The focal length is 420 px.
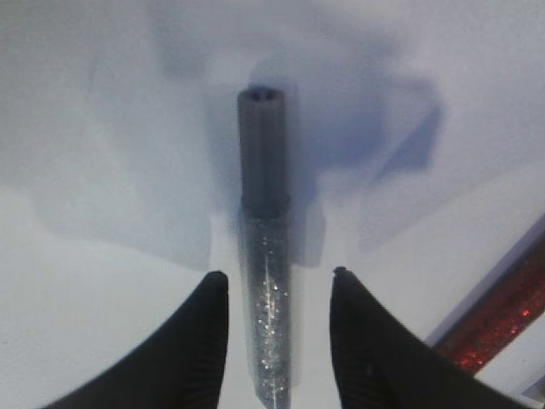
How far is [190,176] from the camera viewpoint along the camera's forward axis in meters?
0.12

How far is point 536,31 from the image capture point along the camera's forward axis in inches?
4.09

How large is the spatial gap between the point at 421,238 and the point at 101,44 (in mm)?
109

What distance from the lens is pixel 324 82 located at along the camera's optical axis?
11.0cm

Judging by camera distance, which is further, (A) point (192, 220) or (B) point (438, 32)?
(A) point (192, 220)

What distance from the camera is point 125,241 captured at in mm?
135

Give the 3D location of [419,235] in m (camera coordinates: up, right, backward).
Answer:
(-0.014, 0.047, -0.136)

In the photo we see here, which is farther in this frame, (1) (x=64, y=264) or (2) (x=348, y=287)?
(1) (x=64, y=264)

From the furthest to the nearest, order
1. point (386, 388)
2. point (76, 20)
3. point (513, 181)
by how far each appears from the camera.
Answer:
point (513, 181)
point (76, 20)
point (386, 388)

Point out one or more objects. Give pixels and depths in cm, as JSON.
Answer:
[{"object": "red glitter glue pen", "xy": [502, 316], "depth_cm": 14.3}]

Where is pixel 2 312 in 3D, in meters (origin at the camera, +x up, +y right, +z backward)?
(-0.043, -0.097, -0.151)

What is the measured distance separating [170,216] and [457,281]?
10.0 cm

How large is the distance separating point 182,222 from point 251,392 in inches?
3.52

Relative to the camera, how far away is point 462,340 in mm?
151

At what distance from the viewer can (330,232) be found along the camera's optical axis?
135mm

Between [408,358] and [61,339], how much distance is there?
0.14 m

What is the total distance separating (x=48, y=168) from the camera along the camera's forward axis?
0.12 metres

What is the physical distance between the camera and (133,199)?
12.7 centimetres
